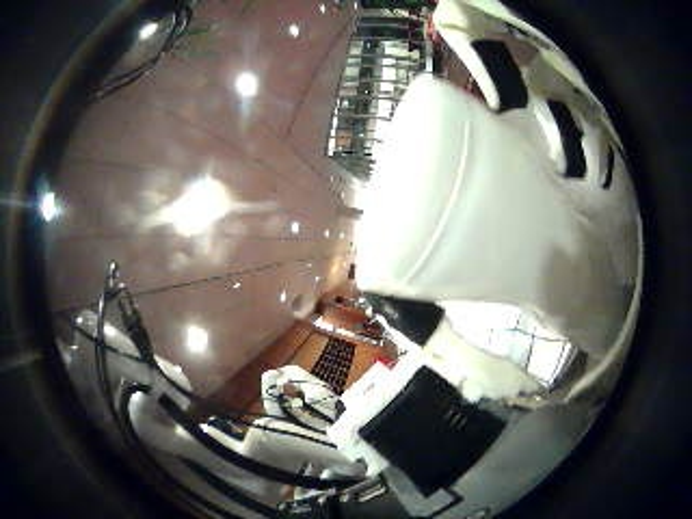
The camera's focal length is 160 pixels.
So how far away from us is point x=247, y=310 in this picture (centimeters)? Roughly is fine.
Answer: Its depth is about 280 cm.
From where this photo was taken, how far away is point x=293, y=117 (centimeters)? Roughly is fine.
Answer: Around 242 cm.
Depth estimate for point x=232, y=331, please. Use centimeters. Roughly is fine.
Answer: It's about 248 cm away.
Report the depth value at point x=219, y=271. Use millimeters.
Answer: It's 2095 mm away.
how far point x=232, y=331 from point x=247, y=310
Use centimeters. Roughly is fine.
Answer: That's roughly 50 cm.
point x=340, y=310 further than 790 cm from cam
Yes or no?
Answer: No
